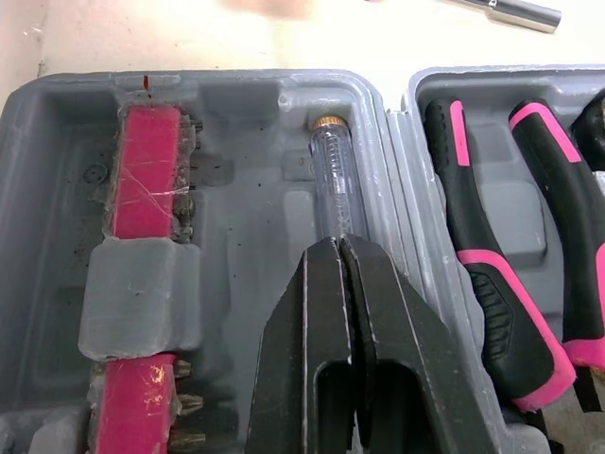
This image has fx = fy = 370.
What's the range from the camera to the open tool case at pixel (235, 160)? approx. 126 millimetres
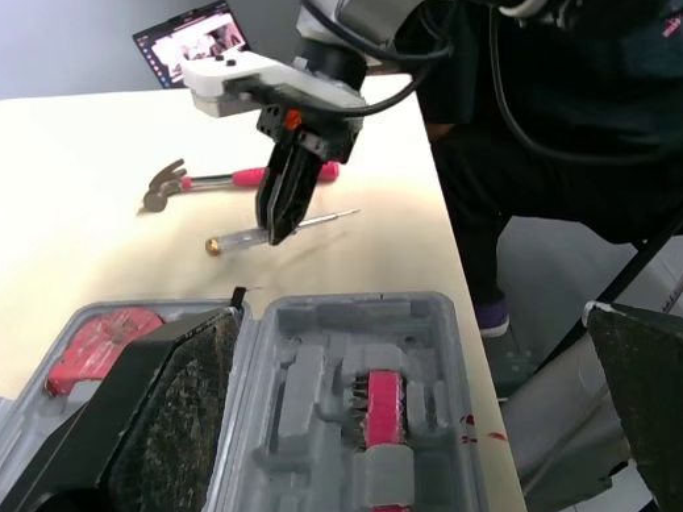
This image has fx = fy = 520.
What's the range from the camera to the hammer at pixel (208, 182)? approx. 480 millimetres
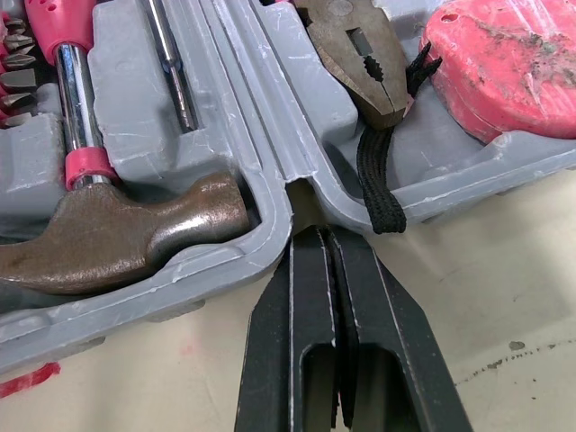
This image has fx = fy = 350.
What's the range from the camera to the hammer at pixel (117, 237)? approx. 85 millimetres
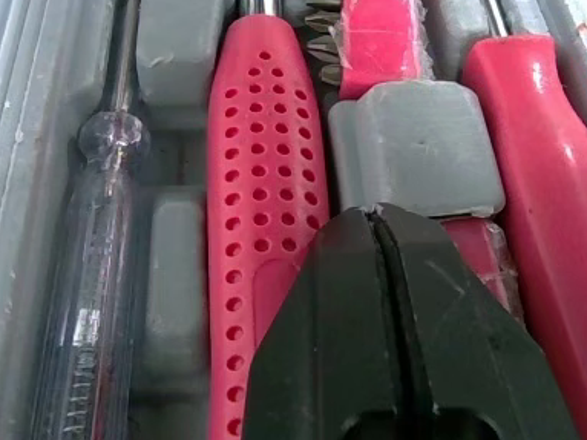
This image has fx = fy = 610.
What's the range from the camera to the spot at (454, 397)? approx. 59 millimetres
